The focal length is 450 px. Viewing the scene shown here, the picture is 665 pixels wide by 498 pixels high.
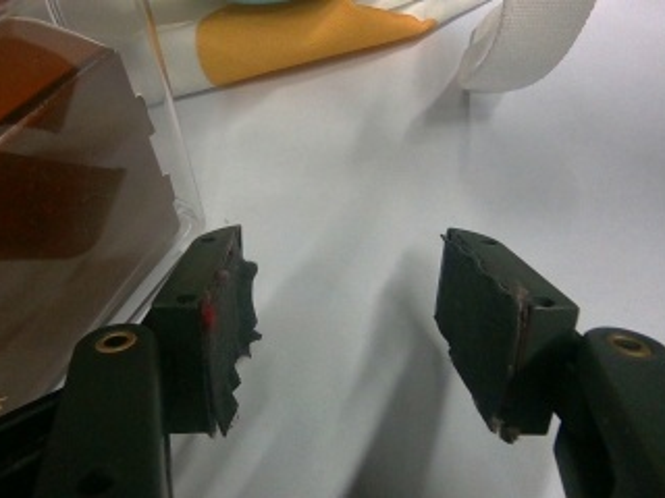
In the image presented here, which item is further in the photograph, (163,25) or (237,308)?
(163,25)

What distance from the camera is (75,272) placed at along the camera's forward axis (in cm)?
8.9

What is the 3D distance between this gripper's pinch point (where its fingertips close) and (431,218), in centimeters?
4.1

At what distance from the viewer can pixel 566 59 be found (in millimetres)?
188

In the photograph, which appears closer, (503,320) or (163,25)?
(503,320)

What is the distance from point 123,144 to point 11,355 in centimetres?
4.6

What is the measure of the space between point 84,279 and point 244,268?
0.118 feet

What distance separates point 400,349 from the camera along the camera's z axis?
115 mm

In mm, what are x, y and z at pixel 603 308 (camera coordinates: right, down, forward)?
(73, 16, 127)

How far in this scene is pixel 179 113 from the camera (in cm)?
15.6

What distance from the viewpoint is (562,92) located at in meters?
0.177

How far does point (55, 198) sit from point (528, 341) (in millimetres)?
83

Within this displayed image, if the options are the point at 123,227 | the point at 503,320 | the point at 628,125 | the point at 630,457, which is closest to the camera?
the point at 630,457

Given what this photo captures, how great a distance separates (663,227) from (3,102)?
6.76 inches

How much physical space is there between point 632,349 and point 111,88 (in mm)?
95

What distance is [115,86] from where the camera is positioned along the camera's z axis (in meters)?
0.080

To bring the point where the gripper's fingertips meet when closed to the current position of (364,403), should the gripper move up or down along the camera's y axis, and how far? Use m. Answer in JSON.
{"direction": "down", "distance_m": 0.029}

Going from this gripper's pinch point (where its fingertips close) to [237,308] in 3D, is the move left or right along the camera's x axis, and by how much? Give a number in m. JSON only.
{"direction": "left", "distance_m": 0.019}

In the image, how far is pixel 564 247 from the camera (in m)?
0.137

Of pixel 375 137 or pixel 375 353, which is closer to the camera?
pixel 375 353

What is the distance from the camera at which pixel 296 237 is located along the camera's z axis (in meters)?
0.132

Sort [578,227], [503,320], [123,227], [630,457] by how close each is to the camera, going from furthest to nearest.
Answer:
1. [578,227]
2. [123,227]
3. [503,320]
4. [630,457]

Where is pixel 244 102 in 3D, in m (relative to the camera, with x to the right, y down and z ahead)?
(-0.032, -0.053, 0.161)

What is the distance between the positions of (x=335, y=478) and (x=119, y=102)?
0.293 ft

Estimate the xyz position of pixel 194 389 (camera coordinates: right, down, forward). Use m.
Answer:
(-0.020, 0.020, 0.062)

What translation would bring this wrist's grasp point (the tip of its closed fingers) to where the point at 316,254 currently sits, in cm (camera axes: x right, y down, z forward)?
(-0.6, -0.6, 1.5)

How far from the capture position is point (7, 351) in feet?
0.264
